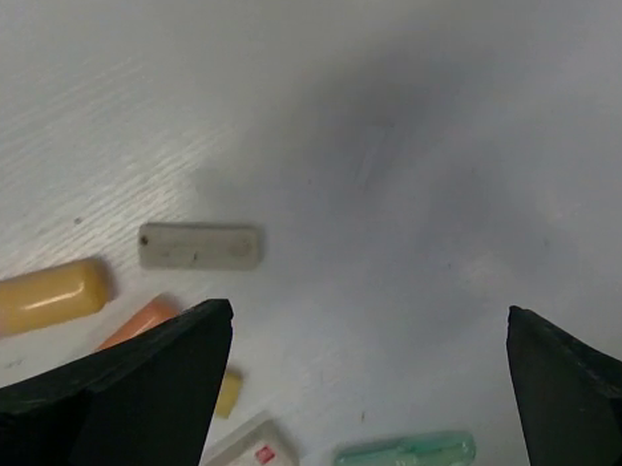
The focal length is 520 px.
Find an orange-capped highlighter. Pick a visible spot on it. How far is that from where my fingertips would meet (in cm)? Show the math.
Where the fingertips would meet: at (365, 316), depth: about 14.9 cm
Orange-capped highlighter: at (43, 299), depth: about 23.0 cm
Ahead = object depth - fingertip depth = 23.0 - 14.9 = 8.1 cm
Right of the fingertips: about -14.7 cm
Down from the fingertips: about 0.2 cm
Distance = sqrt(ahead^2 + right^2 + down^2) = sqrt(8.1^2 + (-14.7)^2 + 0.2^2) = 16.8 cm
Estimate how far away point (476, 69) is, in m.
0.274
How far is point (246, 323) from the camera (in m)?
0.270
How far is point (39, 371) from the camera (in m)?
0.250
